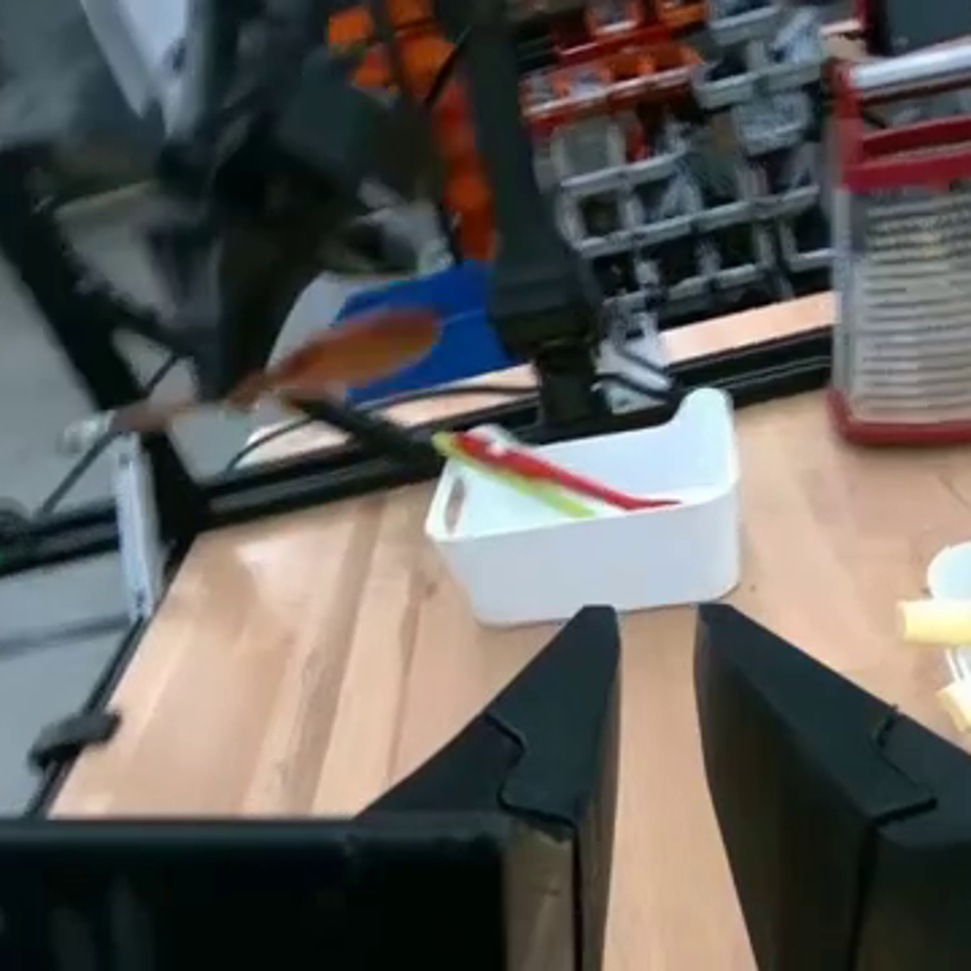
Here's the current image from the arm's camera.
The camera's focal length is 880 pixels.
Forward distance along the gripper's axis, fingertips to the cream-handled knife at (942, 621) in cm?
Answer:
Around 22.3cm.
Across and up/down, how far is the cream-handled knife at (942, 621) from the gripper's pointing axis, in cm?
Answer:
Right 14.5cm, down 12.0cm.
